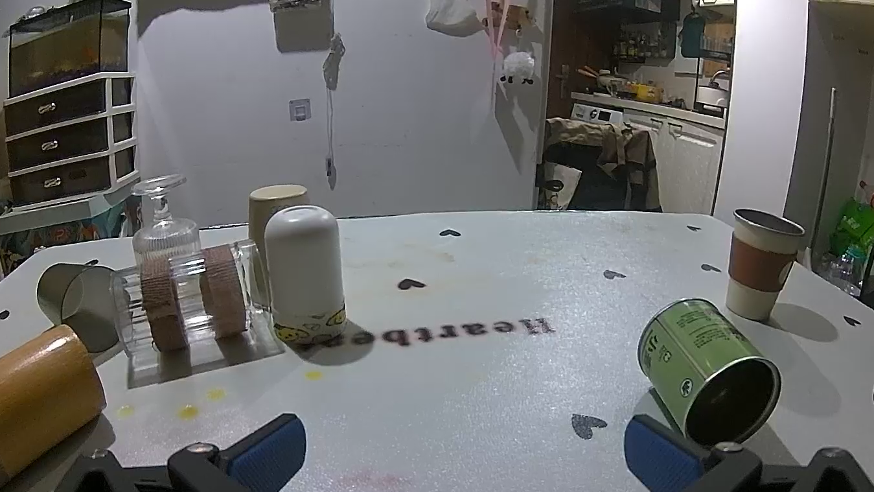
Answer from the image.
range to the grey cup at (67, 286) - 300 mm
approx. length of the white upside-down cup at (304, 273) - 112 mm
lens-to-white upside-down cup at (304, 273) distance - 360 mm
